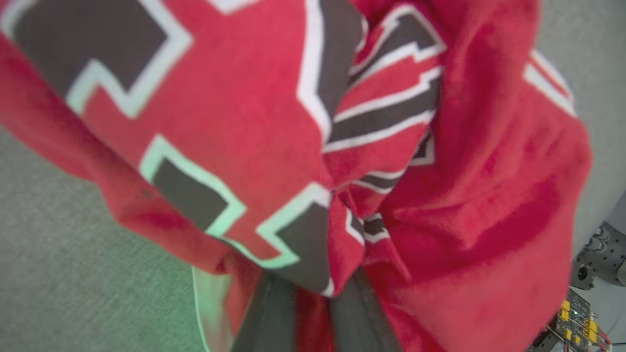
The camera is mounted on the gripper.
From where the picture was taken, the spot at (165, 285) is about 9 centimetres away.
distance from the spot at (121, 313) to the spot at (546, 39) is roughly 23 centimetres
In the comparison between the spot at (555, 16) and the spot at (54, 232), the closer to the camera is the spot at (54, 232).
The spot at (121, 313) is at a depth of 9 centimetres.
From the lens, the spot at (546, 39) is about 12 centimetres away.
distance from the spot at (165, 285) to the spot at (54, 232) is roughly 5 centimetres
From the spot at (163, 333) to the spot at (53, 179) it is 7 centimetres.
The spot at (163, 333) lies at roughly 9 centimetres from the camera.
